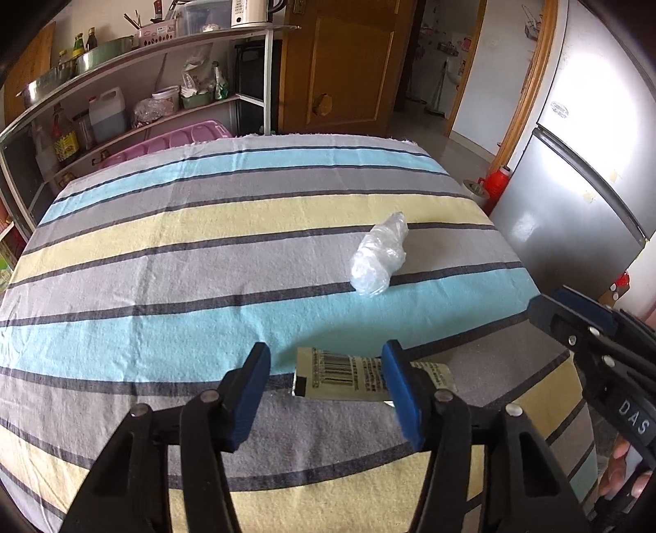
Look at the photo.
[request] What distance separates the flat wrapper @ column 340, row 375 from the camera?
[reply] Around 0.110 meters.
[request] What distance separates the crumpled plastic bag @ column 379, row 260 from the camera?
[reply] Around 0.143 meters.
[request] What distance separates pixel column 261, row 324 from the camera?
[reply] Around 0.137 meters.
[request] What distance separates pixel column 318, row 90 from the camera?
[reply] Around 0.932 meters.
